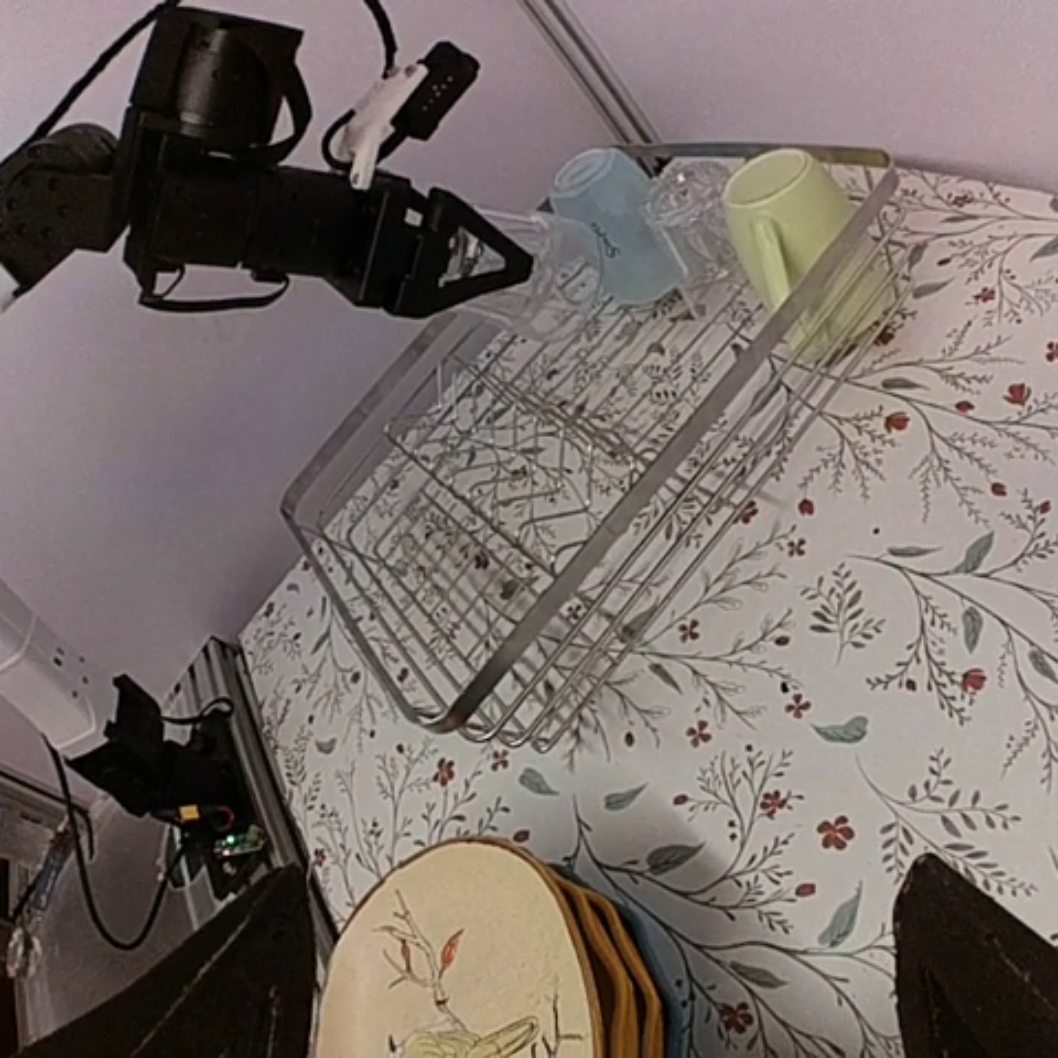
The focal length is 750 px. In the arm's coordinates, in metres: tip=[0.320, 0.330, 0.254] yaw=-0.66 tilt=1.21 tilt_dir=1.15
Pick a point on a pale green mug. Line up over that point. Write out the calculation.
Pale green mug: pixel (787, 210)
Spot straight below the gripper: (917, 971)
Gap right in the picture ≈ 0.052 m, after correcting for the viewing angle (in raw pixels, the point is left of the landing spot)
Gap up in the picture ≈ 0.346 m
Picture right, in the arm's axes = (cos(yaw), sin(yaw)) = (cos(-0.66), sin(-0.66)) = (0.790, -0.613)
Picture up, in the arm's axes = (-sin(yaw), cos(yaw)) = (0.613, 0.790)
Move = gap right * picture right + gap up * picture up = 0.052 * (0.790, -0.613) + 0.346 * (0.613, 0.790) = (0.253, 0.241) m
New position = tip + move = (0.320, 0.330) + (0.253, 0.241) = (0.573, 0.571) m
Distance to move = sqrt(0.253^2 + 0.241^2) = 0.349 m
Lined up to begin with (within 0.02 m)? 0.349 >= 0.02, so no
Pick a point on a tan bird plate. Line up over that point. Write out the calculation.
Tan bird plate: pixel (459, 959)
Spot straight below the gripper: (917, 971)
Gap right in the picture ≈ -0.199 m
Gap up in the picture ≈ 0.024 m
Picture right, in the arm's axes = (cos(yaw), sin(yaw)) = (cos(-0.66), sin(-0.66)) = (0.790, -0.613)
Picture up, in the arm's axes = (-sin(yaw), cos(yaw)) = (0.613, 0.790)
Move = gap right * picture right + gap up * picture up = -0.199 * (0.790, -0.613) + 0.024 * (0.613, 0.790) = (-0.142, 0.141) m
New position = tip + move = (0.320, 0.330) + (-0.142, 0.141) = (0.178, 0.471) m
Distance to move = sqrt((-0.142)^2 + 0.141^2) = 0.200 m
Lined up to begin with (within 0.02 m)? 0.200 >= 0.02, so no
